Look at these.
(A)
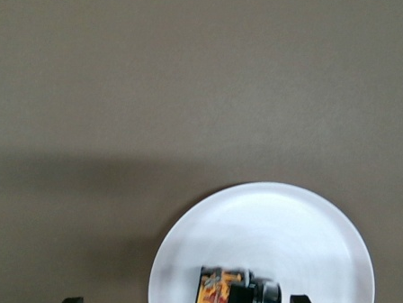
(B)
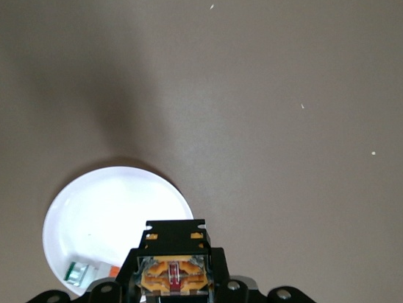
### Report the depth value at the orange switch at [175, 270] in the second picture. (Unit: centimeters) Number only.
13.5

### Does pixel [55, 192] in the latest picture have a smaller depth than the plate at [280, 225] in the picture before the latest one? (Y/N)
N

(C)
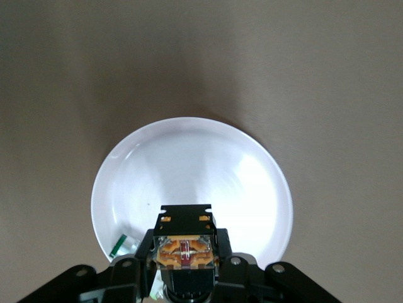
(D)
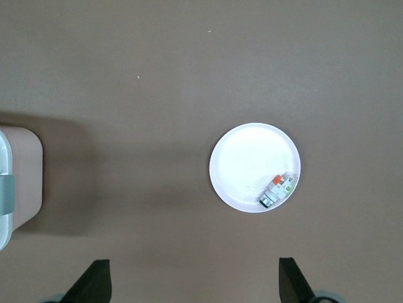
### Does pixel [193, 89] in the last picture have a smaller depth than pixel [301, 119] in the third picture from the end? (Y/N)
N

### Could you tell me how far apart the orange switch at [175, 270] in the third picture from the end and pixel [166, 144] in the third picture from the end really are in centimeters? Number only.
23.2

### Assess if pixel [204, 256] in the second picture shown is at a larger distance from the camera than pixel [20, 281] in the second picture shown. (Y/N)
N

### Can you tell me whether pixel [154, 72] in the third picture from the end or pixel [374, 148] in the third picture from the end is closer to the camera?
pixel [154, 72] in the third picture from the end

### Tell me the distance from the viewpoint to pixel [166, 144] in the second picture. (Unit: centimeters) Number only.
35.5

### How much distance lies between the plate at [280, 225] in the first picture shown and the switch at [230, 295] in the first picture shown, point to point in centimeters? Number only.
7.1

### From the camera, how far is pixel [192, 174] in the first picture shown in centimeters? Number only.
29.0

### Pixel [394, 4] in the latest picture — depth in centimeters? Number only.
53.8

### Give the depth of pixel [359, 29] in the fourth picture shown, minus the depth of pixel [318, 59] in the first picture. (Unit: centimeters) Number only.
25.7

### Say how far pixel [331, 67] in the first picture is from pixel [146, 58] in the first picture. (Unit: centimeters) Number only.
15.2

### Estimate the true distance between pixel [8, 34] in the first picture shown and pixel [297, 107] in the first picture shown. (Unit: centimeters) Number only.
24.1

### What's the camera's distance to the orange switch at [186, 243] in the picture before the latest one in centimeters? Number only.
13.4

